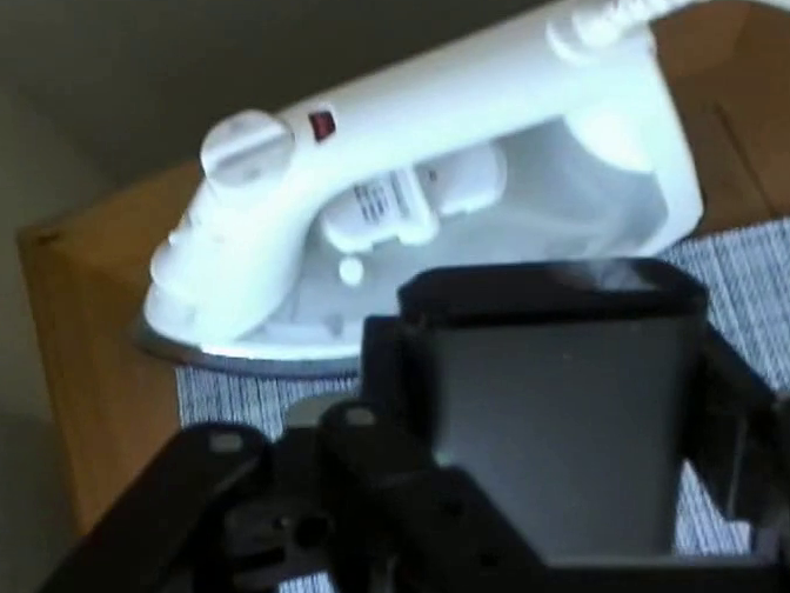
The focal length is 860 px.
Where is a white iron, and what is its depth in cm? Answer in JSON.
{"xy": [325, 174], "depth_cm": 29.0}
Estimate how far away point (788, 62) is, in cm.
39.5
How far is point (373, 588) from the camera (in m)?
0.104
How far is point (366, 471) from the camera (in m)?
0.108
